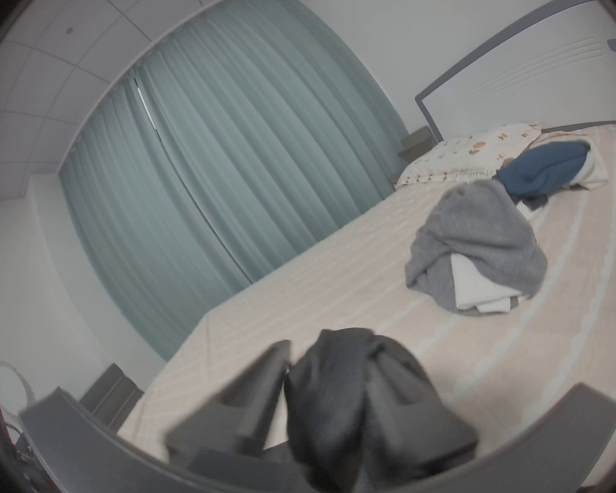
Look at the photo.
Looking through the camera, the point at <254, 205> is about 131.0 cm away.
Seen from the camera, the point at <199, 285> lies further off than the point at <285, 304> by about 83.9 cm.
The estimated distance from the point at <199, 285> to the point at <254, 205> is 82.2 cm.
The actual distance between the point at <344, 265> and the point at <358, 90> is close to 144.1 cm.
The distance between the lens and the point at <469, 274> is 20.0 cm.
